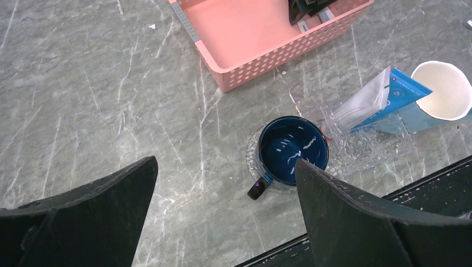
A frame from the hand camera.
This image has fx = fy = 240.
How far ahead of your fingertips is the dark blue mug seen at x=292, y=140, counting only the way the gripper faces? 5.8 in
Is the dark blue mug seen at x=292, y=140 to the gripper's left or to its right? right
